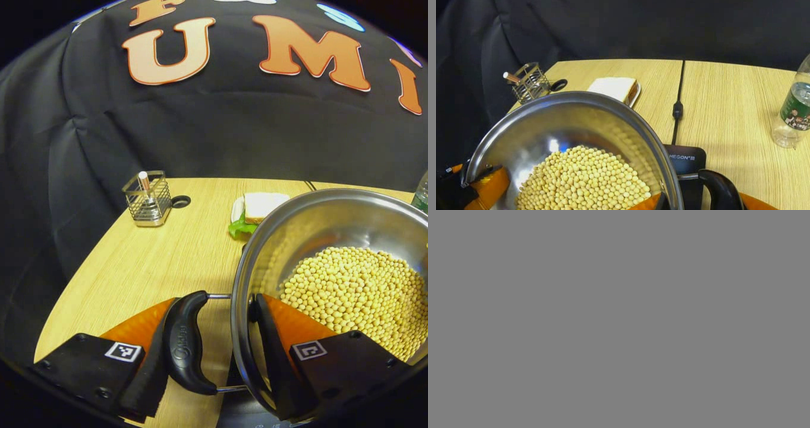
- depth to point [741, 36]: 377 mm
- depth to the wooden table near [779, 181]: 164 mm
- depth to the black induction cooktop near [686, 160]: 181 mm
